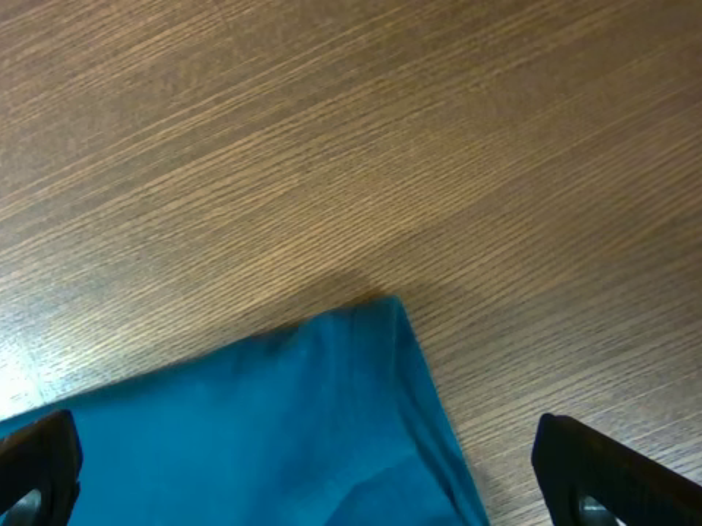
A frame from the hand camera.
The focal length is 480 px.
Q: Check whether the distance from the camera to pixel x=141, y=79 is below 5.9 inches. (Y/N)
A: N
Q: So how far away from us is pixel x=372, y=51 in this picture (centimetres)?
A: 24.5 centimetres
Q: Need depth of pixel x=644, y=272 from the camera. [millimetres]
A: 234 millimetres
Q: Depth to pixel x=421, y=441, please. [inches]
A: 8.9 inches
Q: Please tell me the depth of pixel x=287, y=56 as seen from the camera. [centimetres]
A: 24.5 centimetres
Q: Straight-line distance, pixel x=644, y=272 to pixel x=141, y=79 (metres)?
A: 0.271 metres
